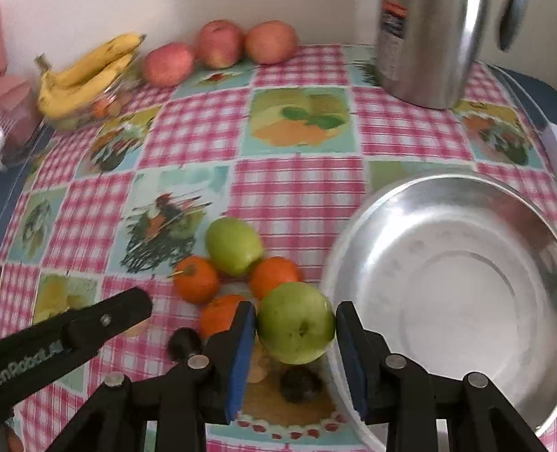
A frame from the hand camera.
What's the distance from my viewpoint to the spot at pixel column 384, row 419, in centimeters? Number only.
6.3
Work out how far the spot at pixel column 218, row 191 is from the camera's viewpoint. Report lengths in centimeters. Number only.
26.1
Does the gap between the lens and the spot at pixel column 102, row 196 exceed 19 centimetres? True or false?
True
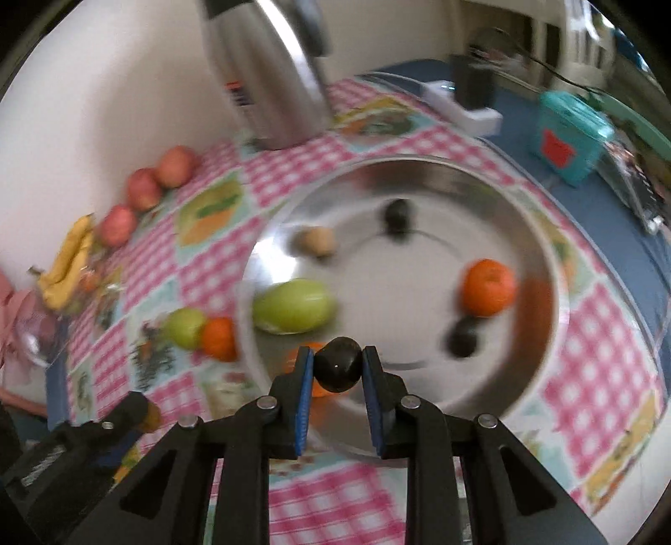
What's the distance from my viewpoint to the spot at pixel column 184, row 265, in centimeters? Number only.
26.8
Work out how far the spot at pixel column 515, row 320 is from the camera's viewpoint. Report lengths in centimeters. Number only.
15.1
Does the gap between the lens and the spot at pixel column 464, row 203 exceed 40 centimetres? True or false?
False
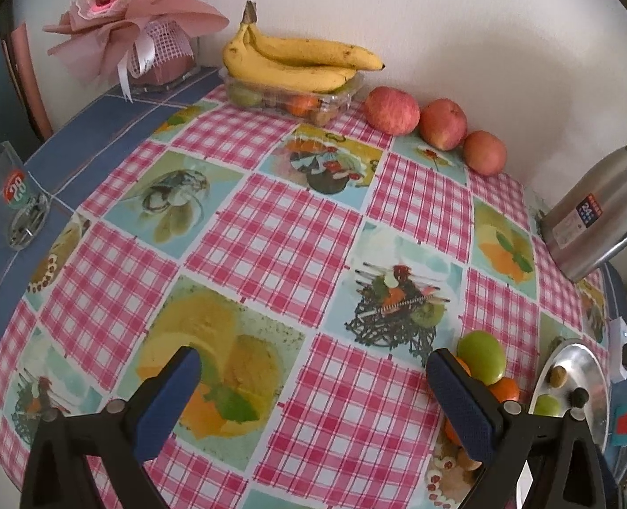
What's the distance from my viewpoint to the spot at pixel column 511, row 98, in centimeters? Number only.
28.6
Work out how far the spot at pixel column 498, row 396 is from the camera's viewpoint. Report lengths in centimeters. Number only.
16.3
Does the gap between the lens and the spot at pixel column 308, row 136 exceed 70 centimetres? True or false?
False
